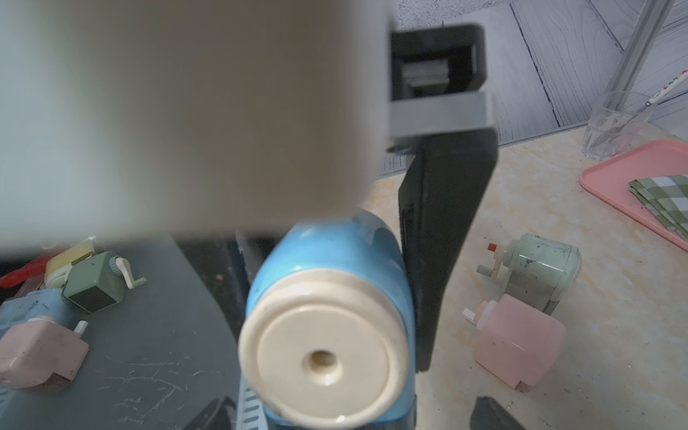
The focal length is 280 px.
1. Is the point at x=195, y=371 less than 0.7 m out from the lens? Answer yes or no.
yes
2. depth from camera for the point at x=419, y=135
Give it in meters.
0.073 m
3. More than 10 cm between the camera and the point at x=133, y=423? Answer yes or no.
yes
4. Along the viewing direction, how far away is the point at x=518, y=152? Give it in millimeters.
561 mm
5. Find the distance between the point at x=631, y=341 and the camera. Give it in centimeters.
29.4 cm
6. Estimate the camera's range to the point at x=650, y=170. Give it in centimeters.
46.2 cm
